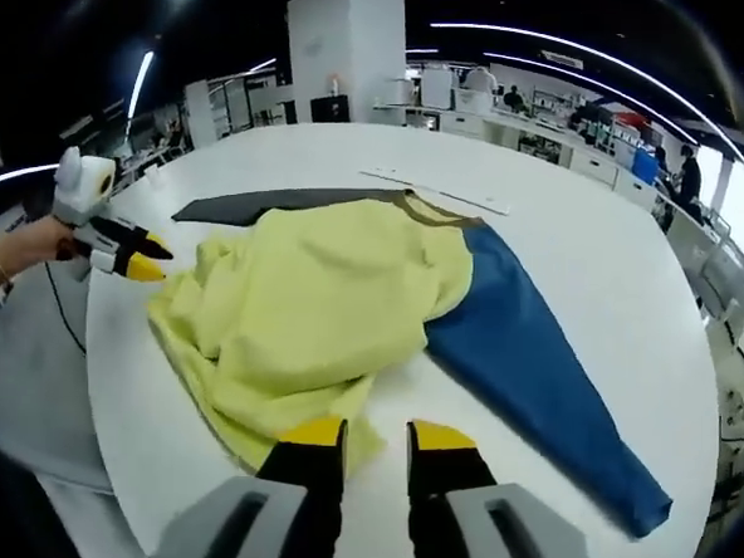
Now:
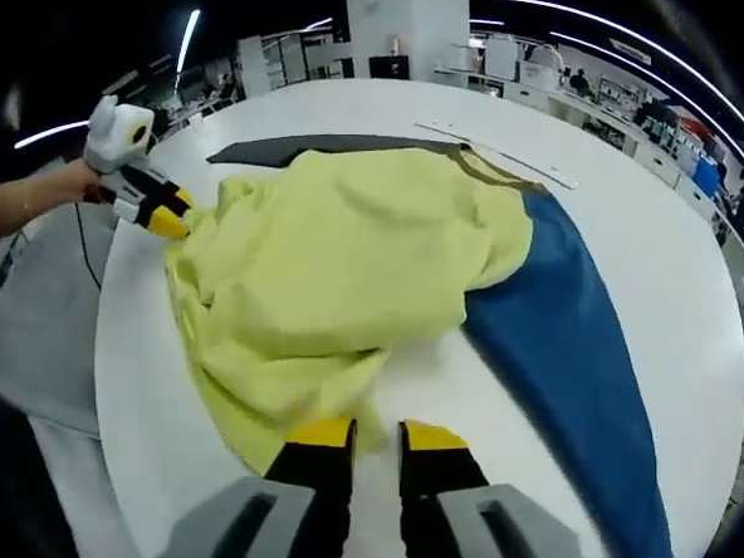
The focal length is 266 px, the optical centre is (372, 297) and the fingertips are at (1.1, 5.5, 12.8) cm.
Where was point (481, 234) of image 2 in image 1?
[431, 273]
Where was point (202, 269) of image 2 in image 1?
[198, 327]
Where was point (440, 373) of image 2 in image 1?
[415, 390]
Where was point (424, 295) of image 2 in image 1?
[393, 331]
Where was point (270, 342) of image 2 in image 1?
[273, 381]
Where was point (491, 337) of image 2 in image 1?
[451, 357]
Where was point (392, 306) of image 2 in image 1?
[368, 340]
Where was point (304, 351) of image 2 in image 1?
[304, 385]
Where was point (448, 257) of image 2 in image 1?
[405, 295]
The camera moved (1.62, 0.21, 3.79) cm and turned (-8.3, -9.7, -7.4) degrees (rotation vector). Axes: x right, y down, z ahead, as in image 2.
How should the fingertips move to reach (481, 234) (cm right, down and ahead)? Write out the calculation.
Match in image 1: (431, 273)
Lens distortion: too large to triangulate
Depth by eye ≈ 16.8 cm
Right of the camera ≈ 7.5 cm
Down from the camera ≈ -4.3 cm
From the fingertips = (right, down, depth) - fingertips = (7.5, -4.3, 16.8) - (1.1, 5.5, 12.8) = (6.4, -9.8, 4.0) cm
Between the fingers? no
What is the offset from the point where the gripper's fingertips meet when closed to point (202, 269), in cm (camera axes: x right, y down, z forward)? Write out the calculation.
Match in image 1: (198, 327)
Lens distortion: too large to triangulate
Depth by eye ≈ 18.2 cm
Right of the camera ≈ -13.7 cm
Down from the camera ≈ -2.2 cm
From the fingertips = (right, down, depth) - fingertips = (-13.7, -2.2, 18.2) - (1.1, 5.5, 12.8) = (-14.8, -7.7, 5.4) cm
Between the fingers? no
